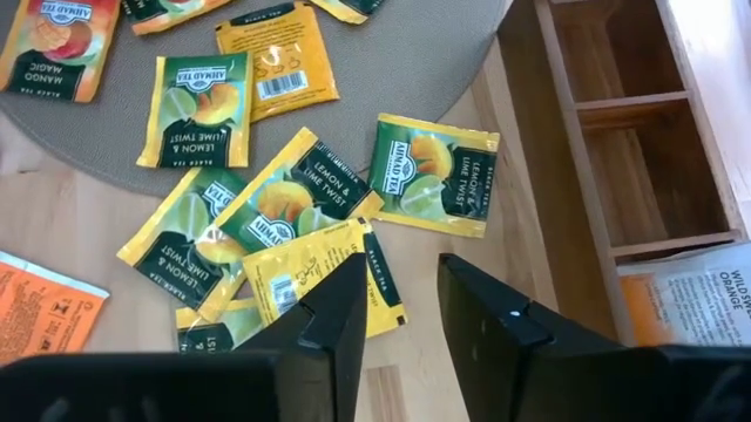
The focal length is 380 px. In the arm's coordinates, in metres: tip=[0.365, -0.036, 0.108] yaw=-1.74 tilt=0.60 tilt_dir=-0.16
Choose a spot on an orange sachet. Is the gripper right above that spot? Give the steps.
Orange sachet: pixel (51, 304)
Spot straight below the gripper: (392, 290)
Gap right in the image ≈ -0.187 m
Gap up in the image ≈ -0.009 m
Image right, in the arm's axes = (cos(yaw), sin(yaw)) = (cos(-1.74), sin(-1.74)) = (-0.168, -0.986)
Image up, in the arm's axes = (-sin(yaw), cos(yaw)) = (0.986, -0.168)
Move = gap right × image right + gap up × image up = -0.187 × (-0.168, -0.986) + (-0.009) × (0.986, -0.168) = (0.023, 0.186) m
Target = tip + move = (0.365, -0.036) + (0.023, 0.186) = (0.388, 0.150) m
Length of the move = √(0.023² + 0.186²) = 0.187 m
Lined up (within 0.02 m)? 0.187 ≥ 0.02, so no
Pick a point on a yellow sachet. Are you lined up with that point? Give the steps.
Yellow sachet: pixel (275, 33)
Spot straight below the gripper: (392, 290)
Gap right in the image ≈ -0.075 m
Gap up in the image ≈ 0.162 m
Image right, in the arm's axes = (cos(yaw), sin(yaw)) = (cos(-1.74), sin(-1.74)) = (-0.168, -0.986)
Image up, in the arm's axes = (-sin(yaw), cos(yaw)) = (0.986, -0.168)
Move = gap right × image right + gap up × image up = -0.075 × (-0.168, -0.986) + 0.162 × (0.986, -0.168) = (0.172, 0.047) m
Target = tip + move = (0.365, -0.036) + (0.172, 0.047) = (0.537, 0.011) m
Length of the move = √(0.172² + 0.047²) = 0.178 m
Lined up (within 0.02 m)? 0.178 ≥ 0.02, so no
